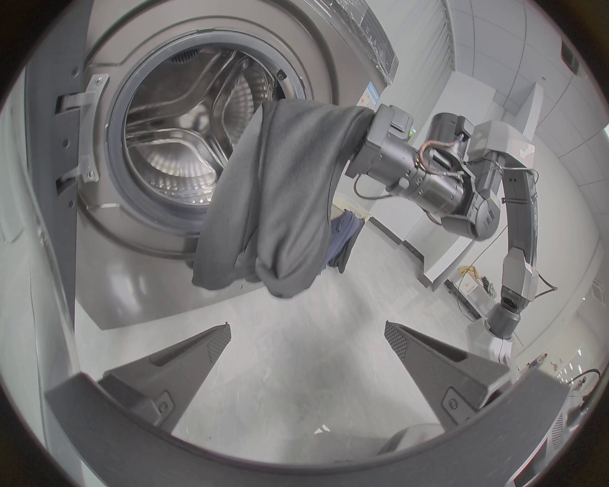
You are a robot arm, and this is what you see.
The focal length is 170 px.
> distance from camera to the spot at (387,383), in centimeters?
49.0
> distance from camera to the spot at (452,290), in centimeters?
184.4
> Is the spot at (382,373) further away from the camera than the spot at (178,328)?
yes
